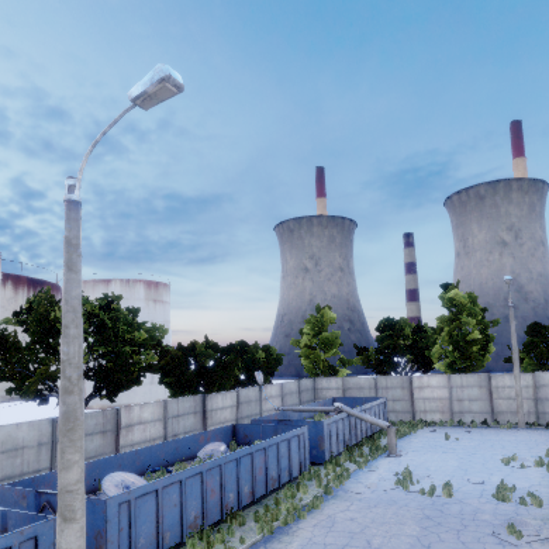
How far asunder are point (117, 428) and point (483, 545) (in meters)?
15.4

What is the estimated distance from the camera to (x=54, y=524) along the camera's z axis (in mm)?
10016

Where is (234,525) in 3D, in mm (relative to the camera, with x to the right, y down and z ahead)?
(-1323, 8594, 14744)

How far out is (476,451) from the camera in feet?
76.3

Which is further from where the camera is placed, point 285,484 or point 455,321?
point 455,321

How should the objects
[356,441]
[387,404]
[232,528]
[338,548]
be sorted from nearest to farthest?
[338,548]
[232,528]
[356,441]
[387,404]

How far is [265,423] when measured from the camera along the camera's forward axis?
24100 mm

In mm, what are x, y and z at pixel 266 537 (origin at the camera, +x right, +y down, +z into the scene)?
(-213, 8379, 13656)

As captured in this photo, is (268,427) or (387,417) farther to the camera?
(387,417)

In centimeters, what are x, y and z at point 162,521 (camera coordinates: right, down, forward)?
(-319, 719, 1270)

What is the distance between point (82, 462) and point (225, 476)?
8.86 m

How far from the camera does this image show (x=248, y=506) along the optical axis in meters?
16.5

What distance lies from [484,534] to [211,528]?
870 cm

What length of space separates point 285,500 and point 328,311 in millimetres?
24510

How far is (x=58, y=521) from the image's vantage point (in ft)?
24.2

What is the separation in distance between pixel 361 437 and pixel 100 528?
1908 centimetres

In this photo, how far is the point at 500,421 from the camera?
30.6 metres

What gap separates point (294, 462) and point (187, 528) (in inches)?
283

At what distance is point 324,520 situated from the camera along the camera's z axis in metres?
14.7

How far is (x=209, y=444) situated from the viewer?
20202 millimetres

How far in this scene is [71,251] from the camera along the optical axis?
8238 millimetres

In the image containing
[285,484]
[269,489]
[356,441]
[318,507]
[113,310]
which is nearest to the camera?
[318,507]
